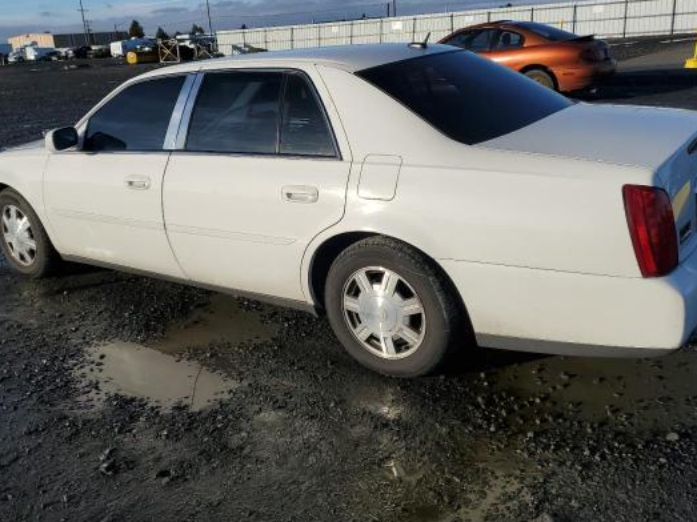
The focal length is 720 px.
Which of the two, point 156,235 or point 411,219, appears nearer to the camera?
point 411,219

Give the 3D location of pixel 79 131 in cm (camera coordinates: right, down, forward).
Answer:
(-183, -89, 485)

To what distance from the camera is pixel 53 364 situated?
13.4 feet

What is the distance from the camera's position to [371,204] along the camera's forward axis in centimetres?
336

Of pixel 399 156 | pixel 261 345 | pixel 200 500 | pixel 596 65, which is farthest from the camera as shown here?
pixel 596 65

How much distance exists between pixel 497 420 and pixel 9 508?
2.04 metres

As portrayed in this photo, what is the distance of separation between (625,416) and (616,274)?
0.71 metres

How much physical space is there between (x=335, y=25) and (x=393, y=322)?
39.6m

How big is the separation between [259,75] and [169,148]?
28.7 inches

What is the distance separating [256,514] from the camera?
270cm

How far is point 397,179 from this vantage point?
330cm

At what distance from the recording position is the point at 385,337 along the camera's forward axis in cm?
355

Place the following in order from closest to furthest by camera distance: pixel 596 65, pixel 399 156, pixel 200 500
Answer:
pixel 200 500 → pixel 399 156 → pixel 596 65

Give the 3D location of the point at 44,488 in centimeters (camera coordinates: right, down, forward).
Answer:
(-124, 93, 294)

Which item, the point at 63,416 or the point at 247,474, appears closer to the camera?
the point at 247,474

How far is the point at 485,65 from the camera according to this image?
14.1ft

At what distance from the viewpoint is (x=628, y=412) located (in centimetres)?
319

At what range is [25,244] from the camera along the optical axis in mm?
5363

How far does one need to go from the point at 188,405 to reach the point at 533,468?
5.46ft

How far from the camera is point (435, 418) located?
325cm

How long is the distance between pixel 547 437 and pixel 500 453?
23 centimetres

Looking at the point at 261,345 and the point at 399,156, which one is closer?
the point at 399,156

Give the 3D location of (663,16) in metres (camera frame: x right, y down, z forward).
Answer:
(14.54, -11.31, 33.26)
